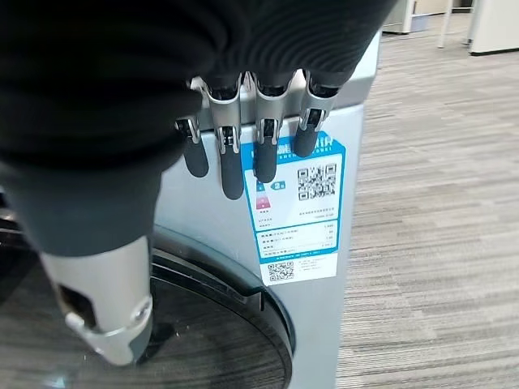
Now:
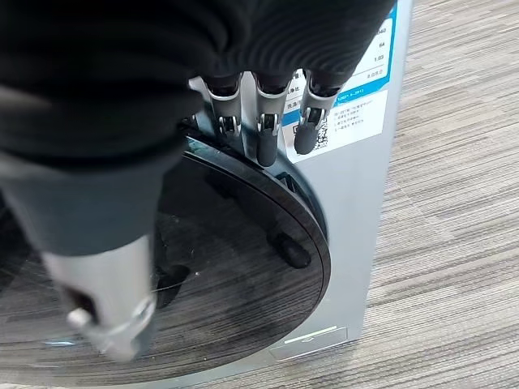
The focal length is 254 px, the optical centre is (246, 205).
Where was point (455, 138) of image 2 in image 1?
[449, 235]
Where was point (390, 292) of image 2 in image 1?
[367, 383]
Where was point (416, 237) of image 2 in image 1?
[400, 330]
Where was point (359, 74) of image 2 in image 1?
[322, 230]
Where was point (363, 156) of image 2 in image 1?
[327, 280]
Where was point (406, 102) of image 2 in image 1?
[407, 191]
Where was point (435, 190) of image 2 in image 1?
[424, 284]
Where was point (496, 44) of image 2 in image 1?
[501, 150]
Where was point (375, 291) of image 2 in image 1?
[353, 380]
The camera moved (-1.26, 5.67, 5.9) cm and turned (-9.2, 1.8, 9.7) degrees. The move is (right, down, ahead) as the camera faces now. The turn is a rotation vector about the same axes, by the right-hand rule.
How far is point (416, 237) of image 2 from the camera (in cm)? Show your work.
In image 1: (400, 330)
Lens distortion: small
With the camera's turn undone = (400, 330) rotated by (9.2, -1.8, -9.7) degrees = (396, 257)
Parallax in x = 396 - 416 = -20 px
Pixels from centre = 396 - 246 = 150 px
Depth = (focal length · move right - pixels from centre · move ahead) / parallax = (254 · (-1.26) - 150 · 5.9) / (-20) = (-320.04 - 885) / (-20) = -1205.04 / (-20) = 60.3 cm
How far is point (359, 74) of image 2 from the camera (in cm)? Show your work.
In image 1: (322, 230)
Lens distortion: small
With the camera's turn undone = (322, 230) rotated by (9.2, -1.8, -9.7) degrees = (313, 177)
Parallax in y = 177 - 74 = 103 px
Pixels from centre = 177 - 205 = -28 px
Depth = (focal length · move down - pixels from centre · move ahead) / parallax = (254 · 5.67 - (-28) · 5.9) / 103 = (1440.18 - (-165.2)) / 103 = 1605.38 / 103 = 15.6 cm
